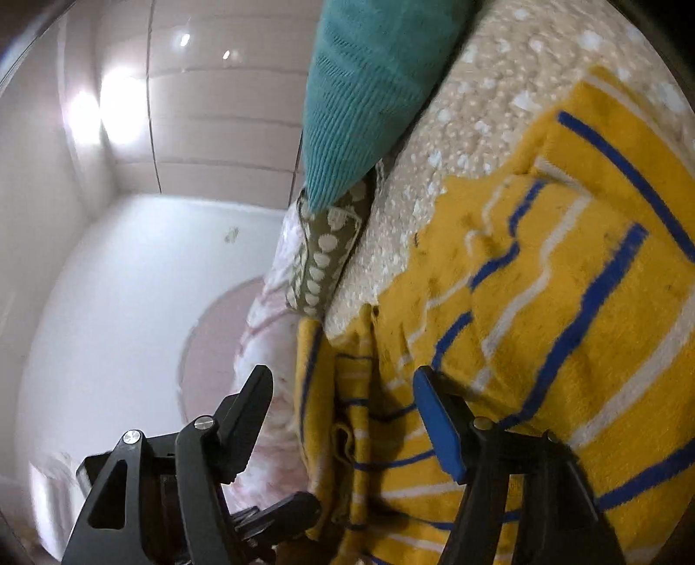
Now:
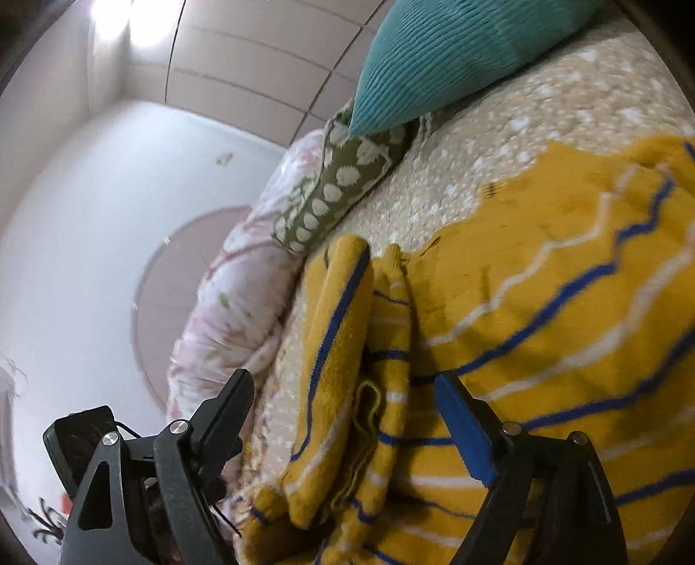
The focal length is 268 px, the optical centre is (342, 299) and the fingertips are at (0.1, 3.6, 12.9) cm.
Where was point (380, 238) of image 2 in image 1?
[367, 293]
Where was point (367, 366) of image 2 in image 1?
[340, 412]
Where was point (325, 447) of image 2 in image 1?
[318, 476]
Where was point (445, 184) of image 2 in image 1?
[399, 233]
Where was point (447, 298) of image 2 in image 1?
[389, 352]
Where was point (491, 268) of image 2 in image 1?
[403, 326]
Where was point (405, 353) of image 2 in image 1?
[364, 399]
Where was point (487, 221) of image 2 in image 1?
[405, 277]
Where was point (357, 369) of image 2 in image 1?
[331, 416]
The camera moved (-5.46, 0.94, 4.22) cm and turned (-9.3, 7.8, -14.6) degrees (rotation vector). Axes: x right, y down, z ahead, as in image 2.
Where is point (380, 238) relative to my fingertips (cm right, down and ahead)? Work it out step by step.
In image 1: (367, 293)
Lens distortion: small
Corrected for the turn = (367, 293) rotated by (9.3, -7.8, 14.6) degrees = (337, 251)
Disparity in x = 337 - 380 = -43 px
Pixels from centre = 337 - 342 = -5 px
Depth = (focal length * move right - pixels from centre * move ahead) / disparity = (268 * (-5.46) - (-5) * 4.22) / (-43) = (-1463.28 - (-21.1)) / (-43) = -1442.18 / (-43) = 33.5 cm
Right of the camera ~ 4.8 cm
Down from the camera ~ -7.8 cm
Offset = (right, down, depth) - fingertips = (4.8, -7.8, 33.5) - (0.1, 3.6, 12.9) = (4.7, -11.4, 20.6) cm
Would the fingertips close on that exact spot? no
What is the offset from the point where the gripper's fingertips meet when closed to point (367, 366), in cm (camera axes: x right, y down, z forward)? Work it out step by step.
In image 1: (340, 412)
Lens distortion: small
Corrected for the turn = (340, 412) rotated by (9.3, -7.8, 14.6) degrees = (282, 357)
Disparity in x = 282 - 367 = -85 px
Pixels from centre = 282 - 342 = -60 px
Depth = (focal length * move right - pixels from centre * move ahead) / disparity = (268 * (-5.46) - (-60) * 4.22) / (-85) = (-1463.28 - (-253.2)) / (-85) = -1210.08 / (-85) = 14.2 cm
Right of the camera = (x - centre x) * depth / focal length = (367 - 342) * 14.2 / 268 = 1.3 cm
Down from the camera = (y - centre y) * depth / focal length = (366 - 299) * 14.2 / 268 = 3.5 cm
Offset = (right, down, depth) - fingertips = (1.3, 3.5, 14.2) - (0.1, 3.6, 12.9) = (1.2, -0.1, 1.3) cm
Would the fingertips close on that exact spot? maybe
